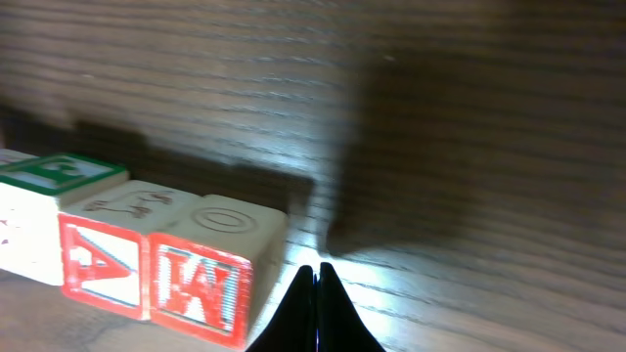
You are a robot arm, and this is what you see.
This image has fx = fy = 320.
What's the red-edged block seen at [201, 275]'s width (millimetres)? It's about 28 millimetres across.
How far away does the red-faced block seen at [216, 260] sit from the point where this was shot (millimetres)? 81 millimetres or so.
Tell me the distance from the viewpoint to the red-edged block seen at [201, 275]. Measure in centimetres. 8.3 centimetres, roughly.
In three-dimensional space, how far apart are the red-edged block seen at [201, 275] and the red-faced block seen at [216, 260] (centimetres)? About 0.7 centimetres.
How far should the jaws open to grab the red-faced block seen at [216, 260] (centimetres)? That'd be about 3.7 centimetres.
